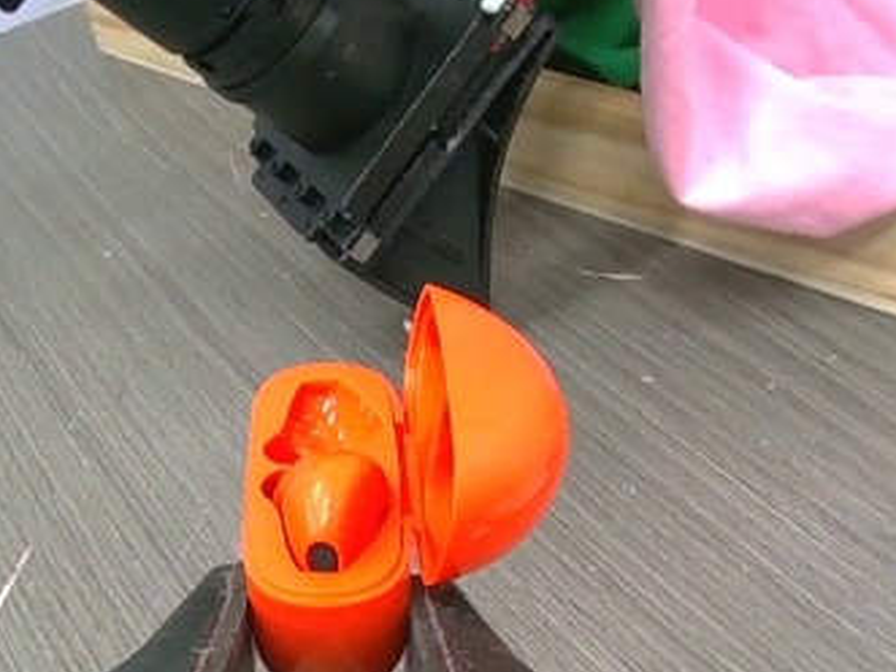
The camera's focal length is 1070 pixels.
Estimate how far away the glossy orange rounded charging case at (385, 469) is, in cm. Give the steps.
Physical size: about 4.5 cm
Endpoints: (253, 602), (521, 334)
Size in the image = sqrt((521 - 253)^2 + (602 - 334)^2) = 379 px
Depth = focal length * physical size / size in the image = 1070 * 4.5 / 379 = 12.7 cm
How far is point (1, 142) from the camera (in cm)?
56.1
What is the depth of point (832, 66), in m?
0.398
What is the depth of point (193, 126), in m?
0.546
